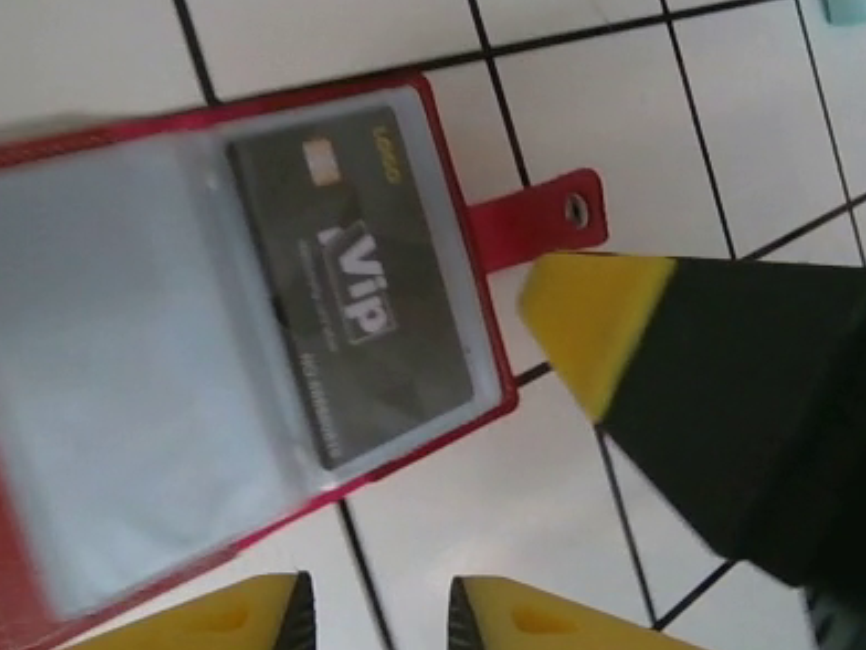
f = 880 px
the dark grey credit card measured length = 84 mm
